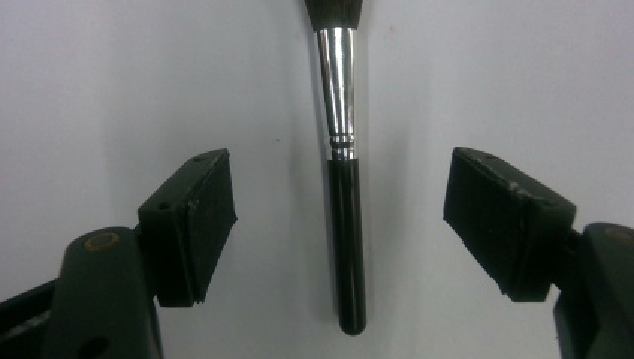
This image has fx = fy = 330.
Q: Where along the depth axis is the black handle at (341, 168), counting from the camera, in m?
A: 0.122 m
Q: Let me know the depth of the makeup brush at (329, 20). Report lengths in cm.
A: 11.6 cm
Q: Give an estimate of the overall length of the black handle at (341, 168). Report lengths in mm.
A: 72 mm
